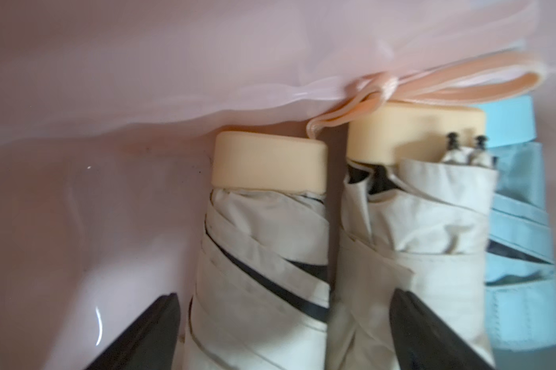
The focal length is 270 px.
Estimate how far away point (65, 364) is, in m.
0.125
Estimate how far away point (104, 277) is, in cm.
12.8
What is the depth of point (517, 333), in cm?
12.7
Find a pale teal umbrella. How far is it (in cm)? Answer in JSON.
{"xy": [517, 258], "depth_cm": 13.0}
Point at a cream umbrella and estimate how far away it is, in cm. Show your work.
Location: (266, 250)
Edges: (198, 256), (327, 268)
Size in pixels = √((327 - 198)² + (268 - 256)²) = 130 px
Real size ≈ 5.4 cm
Distance = focal length · real size / size in pixels = 270 · 5.4 / 130 = 11.2 cm
